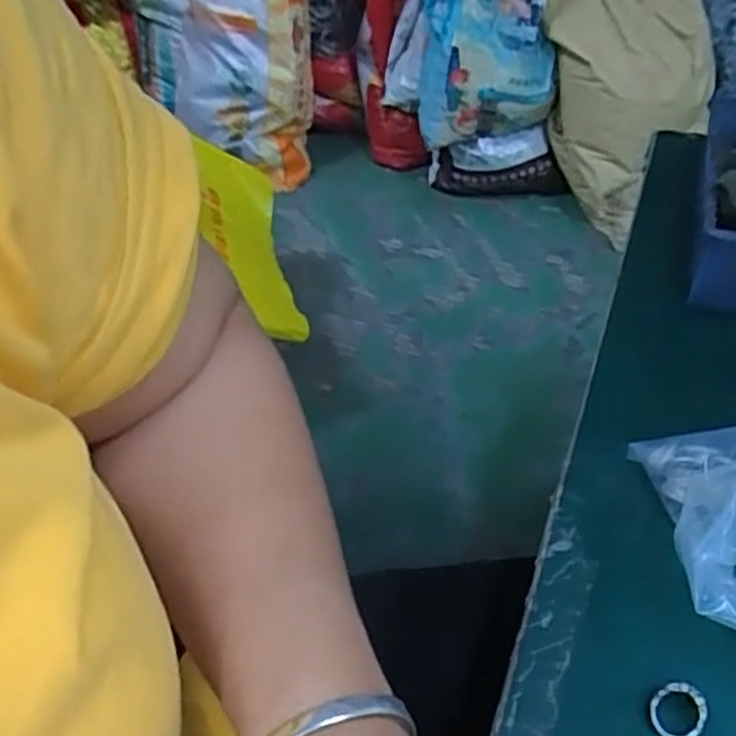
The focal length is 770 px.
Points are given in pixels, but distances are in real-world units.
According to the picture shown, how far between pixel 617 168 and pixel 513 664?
1.447 m

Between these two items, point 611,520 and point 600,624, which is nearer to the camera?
point 600,624

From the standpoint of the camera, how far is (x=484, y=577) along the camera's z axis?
504 millimetres

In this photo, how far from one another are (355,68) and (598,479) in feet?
6.353

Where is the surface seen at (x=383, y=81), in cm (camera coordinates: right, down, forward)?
(4.9, -69.7, 201.8)

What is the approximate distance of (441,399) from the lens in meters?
1.348

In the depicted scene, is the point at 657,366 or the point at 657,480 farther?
the point at 657,366

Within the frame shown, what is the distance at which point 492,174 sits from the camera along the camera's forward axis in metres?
1.797

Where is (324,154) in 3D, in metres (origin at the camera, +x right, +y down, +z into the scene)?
(-0.102, -0.548, 2.135)

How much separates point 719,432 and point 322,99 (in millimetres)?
2021

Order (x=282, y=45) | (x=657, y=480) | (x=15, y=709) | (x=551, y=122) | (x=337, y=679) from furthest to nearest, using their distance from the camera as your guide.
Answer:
1. (x=282, y=45)
2. (x=551, y=122)
3. (x=657, y=480)
4. (x=337, y=679)
5. (x=15, y=709)

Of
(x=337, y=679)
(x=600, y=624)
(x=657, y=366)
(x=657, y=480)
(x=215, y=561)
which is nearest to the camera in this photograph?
(x=337, y=679)

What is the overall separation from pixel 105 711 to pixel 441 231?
1.623 m

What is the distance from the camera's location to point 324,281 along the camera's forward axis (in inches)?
66.00

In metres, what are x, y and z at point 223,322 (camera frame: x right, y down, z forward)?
(-0.053, -0.016, 0.306)

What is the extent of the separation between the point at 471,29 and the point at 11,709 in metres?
1.727

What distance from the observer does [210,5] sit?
79.23 inches

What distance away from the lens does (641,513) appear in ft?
1.096

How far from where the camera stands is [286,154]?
202.6cm

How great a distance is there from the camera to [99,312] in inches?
8.44

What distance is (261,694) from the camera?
0.211 meters

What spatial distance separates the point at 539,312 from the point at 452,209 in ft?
1.469

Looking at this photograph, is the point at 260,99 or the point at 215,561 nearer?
the point at 215,561
